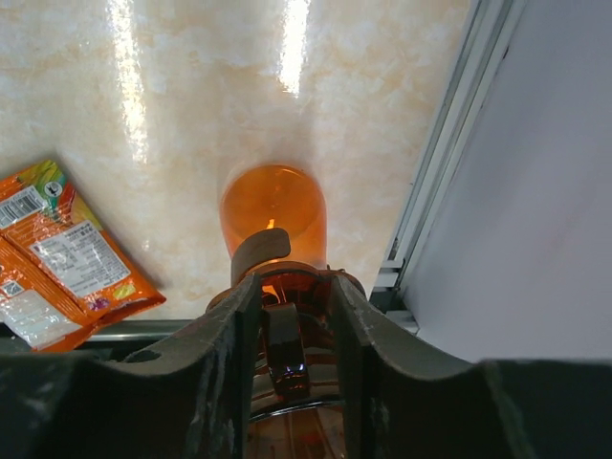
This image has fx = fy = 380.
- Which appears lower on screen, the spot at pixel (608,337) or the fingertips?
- the spot at pixel (608,337)
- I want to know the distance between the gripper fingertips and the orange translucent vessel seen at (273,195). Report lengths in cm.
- roughly 15.2 centimeters
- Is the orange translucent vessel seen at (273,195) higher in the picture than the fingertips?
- yes
